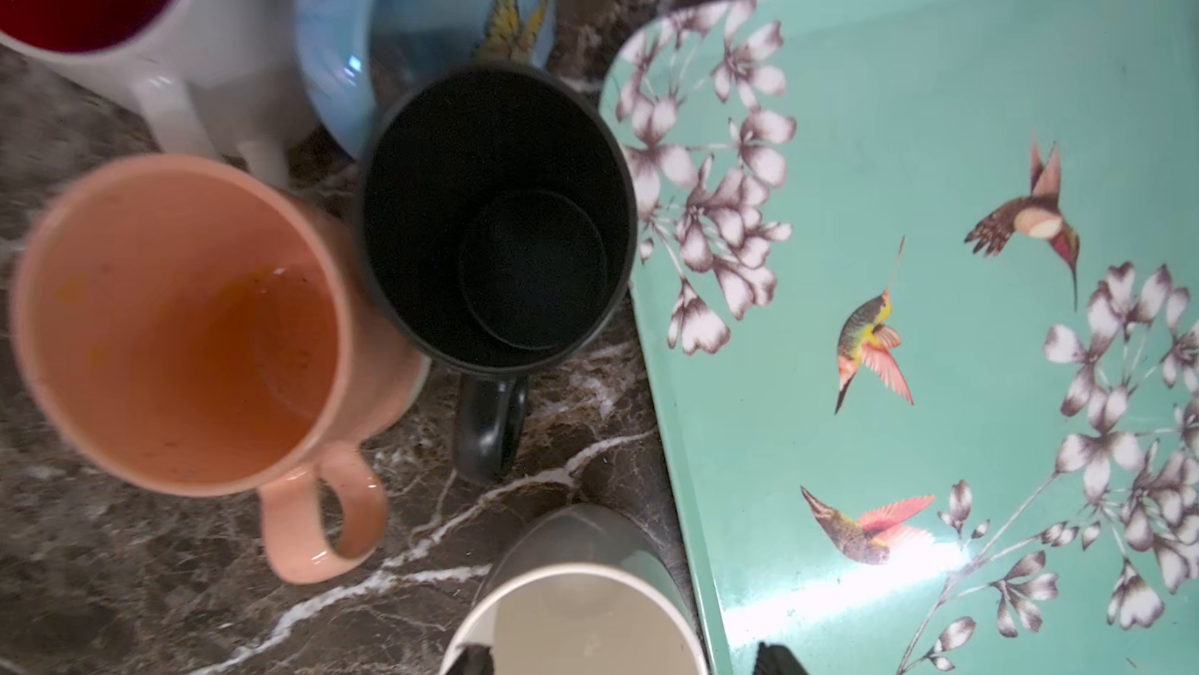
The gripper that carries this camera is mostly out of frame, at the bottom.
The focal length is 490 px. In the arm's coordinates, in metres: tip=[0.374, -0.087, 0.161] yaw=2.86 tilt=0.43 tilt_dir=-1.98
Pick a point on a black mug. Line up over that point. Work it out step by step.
Black mug: at (506, 218)
Where the gripper would land: (616, 570)
Gap right in the image ≈ -0.045 m
Gap up in the image ≈ 0.118 m
Image right, in the arm's axes = (cos(yaw), sin(yaw)) = (cos(2.86), sin(2.86)) = (-0.961, 0.278)
Image up, in the arm's axes = (-sin(yaw), cos(yaw)) = (-0.278, -0.961)
Move = gap right · image right + gap up · image up = -0.045 · (-0.961, 0.278) + 0.118 · (-0.278, -0.961) = (0.010, -0.126) m
Goal = tip + move = (0.374, -0.087) + (0.010, -0.126) = (0.384, -0.213) m
Length of the move = √(0.010² + (-0.126)²) = 0.126 m
Lined up already (within 0.02 m)? 0.126 ≥ 0.02, so no
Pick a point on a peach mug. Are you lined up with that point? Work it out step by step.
Peach mug: at (178, 318)
Where the gripper would land: (616, 570)
Gap right in the image ≈ -0.157 m
Gap up in the image ≈ 0.073 m
Image right, in the arm's axes = (cos(yaw), sin(yaw)) = (cos(2.86), sin(2.86)) = (-0.961, 0.278)
Image up, in the arm's axes = (-sin(yaw), cos(yaw)) = (-0.278, -0.961)
Move = gap right · image right + gap up · image up = -0.157 · (-0.961, 0.278) + 0.073 · (-0.278, -0.961) = (0.131, -0.114) m
Goal = tip + move = (0.374, -0.087) + (0.131, -0.114) = (0.505, -0.201) m
Length of the move = √(0.131² + (-0.114)²) = 0.174 m
Lined up (within 0.02 m)? 0.174 ≥ 0.02, so no
